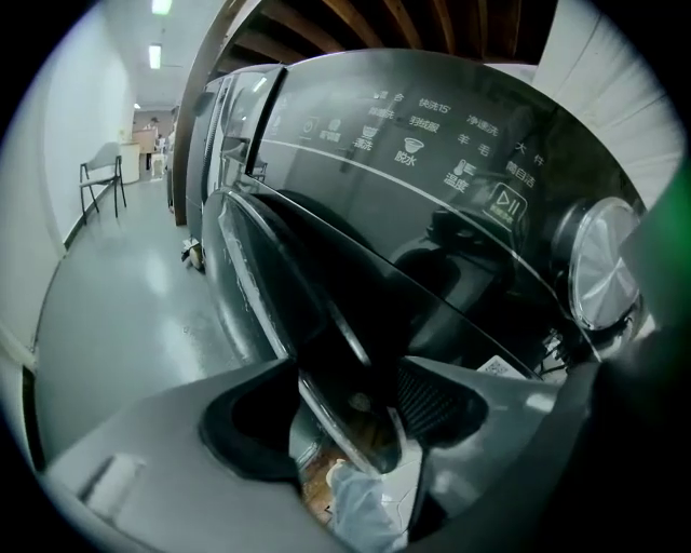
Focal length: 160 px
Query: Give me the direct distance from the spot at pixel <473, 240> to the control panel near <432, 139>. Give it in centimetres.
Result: About 5.3 cm apart.
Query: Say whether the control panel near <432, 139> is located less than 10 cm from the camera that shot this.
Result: yes
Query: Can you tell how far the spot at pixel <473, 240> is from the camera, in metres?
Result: I'd estimate 0.065 m.
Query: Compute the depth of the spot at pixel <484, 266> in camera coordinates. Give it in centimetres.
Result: Estimated at 6.5 cm.
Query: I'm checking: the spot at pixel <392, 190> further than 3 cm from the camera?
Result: yes
